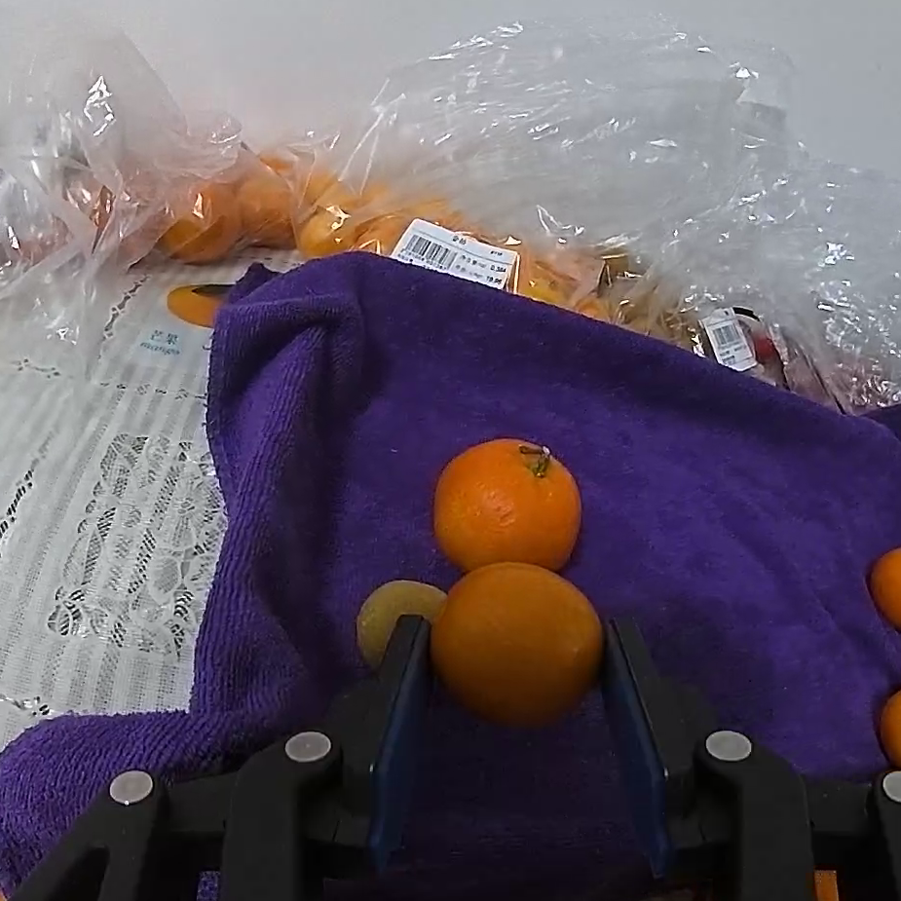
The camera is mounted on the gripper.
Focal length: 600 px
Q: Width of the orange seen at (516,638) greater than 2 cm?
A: Yes
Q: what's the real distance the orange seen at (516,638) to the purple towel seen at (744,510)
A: 18.0 cm
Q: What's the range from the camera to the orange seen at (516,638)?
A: 10.6 cm
